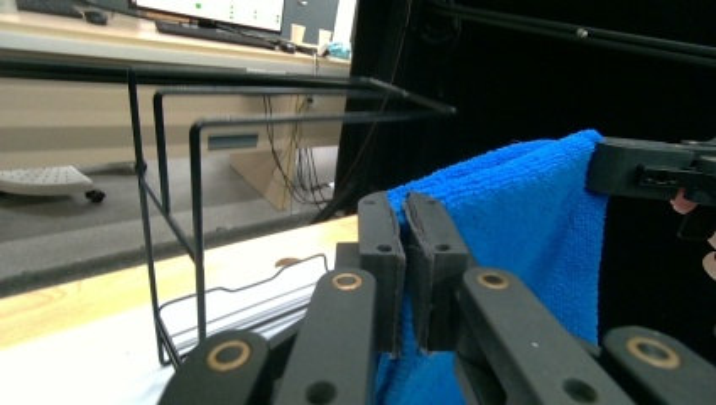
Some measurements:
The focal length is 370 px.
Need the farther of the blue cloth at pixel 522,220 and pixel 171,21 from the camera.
pixel 171,21
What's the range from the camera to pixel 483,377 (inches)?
2.6 in
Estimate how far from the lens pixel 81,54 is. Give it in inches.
40.1 in
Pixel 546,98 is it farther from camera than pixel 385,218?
yes
